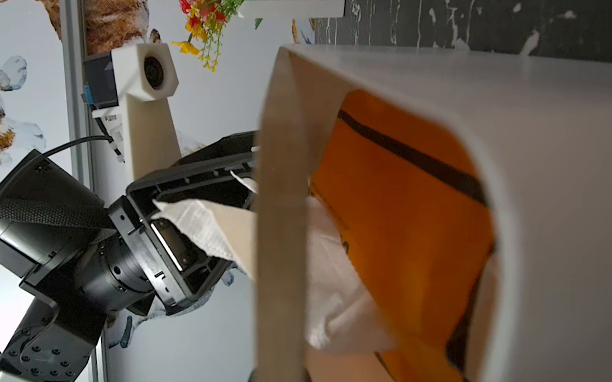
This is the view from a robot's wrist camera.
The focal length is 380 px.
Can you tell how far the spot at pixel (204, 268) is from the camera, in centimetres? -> Roughly 22.3 centimetres from the viewpoint.
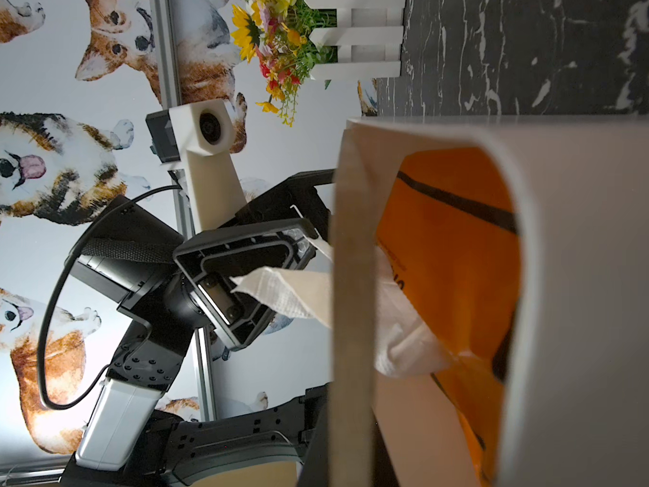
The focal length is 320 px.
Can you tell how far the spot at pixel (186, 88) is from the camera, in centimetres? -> Roughly 68.2 centimetres from the viewpoint.
